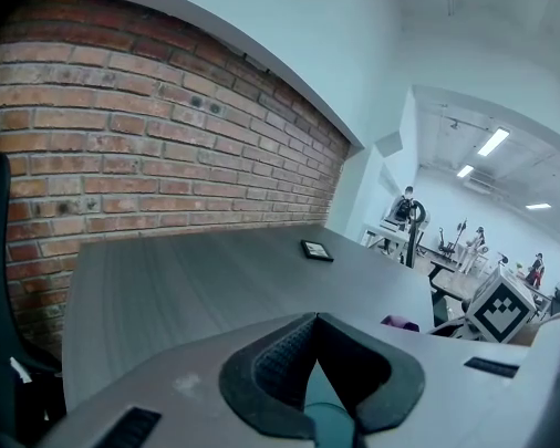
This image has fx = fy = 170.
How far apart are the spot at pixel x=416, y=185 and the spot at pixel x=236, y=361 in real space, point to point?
Approx. 6338 millimeters.
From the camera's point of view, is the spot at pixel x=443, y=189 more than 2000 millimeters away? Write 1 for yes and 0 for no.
1
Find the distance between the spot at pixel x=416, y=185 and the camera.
Approx. 4333 millimeters.
